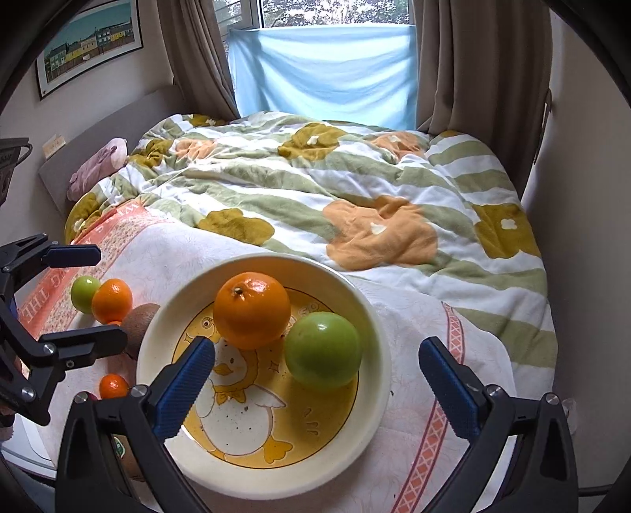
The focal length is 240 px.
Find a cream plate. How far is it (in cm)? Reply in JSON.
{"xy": [157, 336], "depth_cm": 17.5}
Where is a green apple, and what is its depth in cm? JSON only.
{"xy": [322, 351], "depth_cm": 13.6}
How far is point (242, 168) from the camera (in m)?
0.735
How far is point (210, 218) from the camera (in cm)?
63.2
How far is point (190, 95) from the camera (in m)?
1.136
